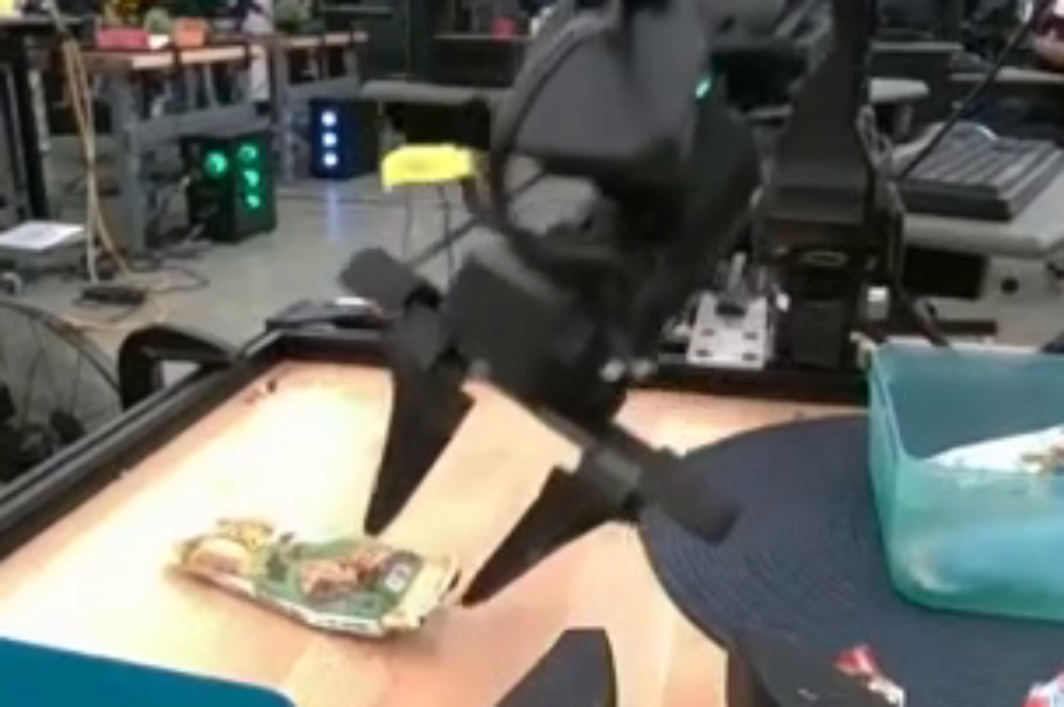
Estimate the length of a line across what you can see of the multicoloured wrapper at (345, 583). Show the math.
Real size ≈ 11.8 cm
Edge pixels: (175, 555), (441, 600)
Size in the image = √((441 − 175)² + (600 − 555)²) = 270 px
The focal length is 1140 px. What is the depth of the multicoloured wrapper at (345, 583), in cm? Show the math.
Depth = focal length × real size ÷ size in the image = 1140 × 11.8 ÷ 270 = 49.8 cm
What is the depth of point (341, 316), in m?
0.805
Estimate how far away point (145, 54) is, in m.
3.439
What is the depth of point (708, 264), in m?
0.428
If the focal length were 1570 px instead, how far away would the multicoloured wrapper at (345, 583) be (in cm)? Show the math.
Depth = focal length × real size ÷ size in the image = 1570 × 11.8 ÷ 270 = 68.6 cm
